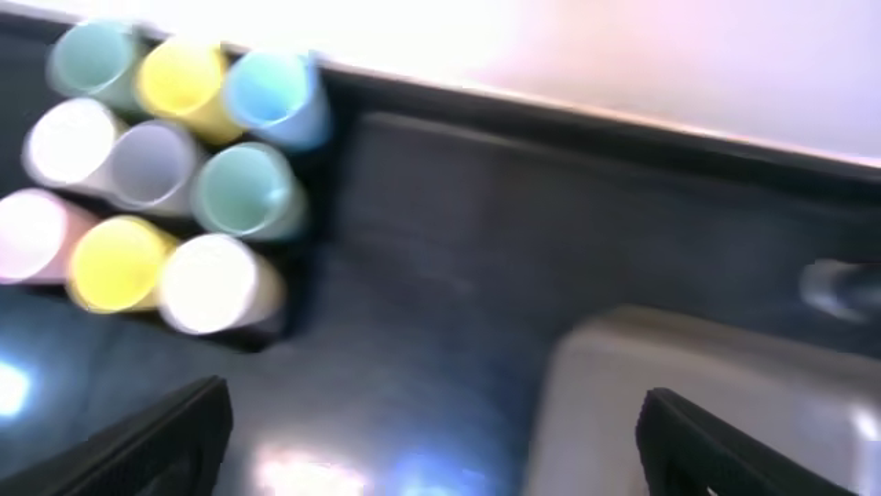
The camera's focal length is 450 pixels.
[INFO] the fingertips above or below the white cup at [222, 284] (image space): below
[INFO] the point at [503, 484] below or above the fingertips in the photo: below
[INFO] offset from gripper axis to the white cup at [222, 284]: left by 6.6 inches; down by 4.3 inches
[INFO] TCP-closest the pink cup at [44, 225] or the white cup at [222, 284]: the white cup
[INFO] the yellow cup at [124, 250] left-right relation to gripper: left
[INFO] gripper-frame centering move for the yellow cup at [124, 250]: left by 10.1 inches; down by 3.7 inches
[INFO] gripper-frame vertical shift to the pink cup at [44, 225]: down by 3.2 inches
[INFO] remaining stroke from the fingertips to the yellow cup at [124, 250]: 9.4 inches
